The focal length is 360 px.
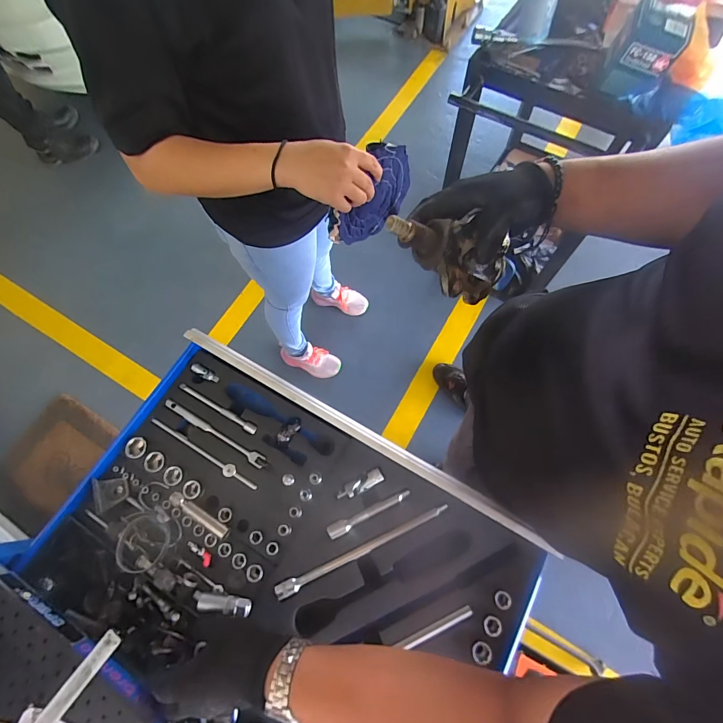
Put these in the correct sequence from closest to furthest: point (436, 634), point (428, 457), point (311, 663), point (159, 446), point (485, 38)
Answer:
point (311, 663)
point (436, 634)
point (159, 446)
point (485, 38)
point (428, 457)

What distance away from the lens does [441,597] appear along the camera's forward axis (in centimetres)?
46.3

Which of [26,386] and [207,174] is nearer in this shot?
[207,174]

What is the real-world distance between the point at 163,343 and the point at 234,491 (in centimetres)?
190.7

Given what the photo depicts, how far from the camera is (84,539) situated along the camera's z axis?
0.50m

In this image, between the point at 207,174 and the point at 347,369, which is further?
the point at 347,369

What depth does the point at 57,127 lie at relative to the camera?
1.89 m

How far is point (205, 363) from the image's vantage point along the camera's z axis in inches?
22.76

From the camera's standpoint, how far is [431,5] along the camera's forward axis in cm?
186.6

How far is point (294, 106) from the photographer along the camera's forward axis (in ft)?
1.82

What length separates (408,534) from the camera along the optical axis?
0.49 meters

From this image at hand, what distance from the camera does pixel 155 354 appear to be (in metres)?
2.14

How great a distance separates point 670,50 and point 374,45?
1.96 meters

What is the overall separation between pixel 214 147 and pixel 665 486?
23.22 inches

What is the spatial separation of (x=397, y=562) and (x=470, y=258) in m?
0.39

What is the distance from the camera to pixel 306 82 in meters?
0.56

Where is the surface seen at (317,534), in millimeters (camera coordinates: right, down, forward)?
(-60, 234, 492)

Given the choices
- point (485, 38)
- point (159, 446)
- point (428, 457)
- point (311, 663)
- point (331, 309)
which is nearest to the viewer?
point (311, 663)

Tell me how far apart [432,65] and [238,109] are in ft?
6.70

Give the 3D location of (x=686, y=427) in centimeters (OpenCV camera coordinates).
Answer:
(17.4, 3.5, 19.4)

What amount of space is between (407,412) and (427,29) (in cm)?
209.5

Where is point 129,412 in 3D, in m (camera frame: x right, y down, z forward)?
(-1.162, 0.257, 1.818)

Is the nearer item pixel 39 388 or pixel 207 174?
pixel 207 174
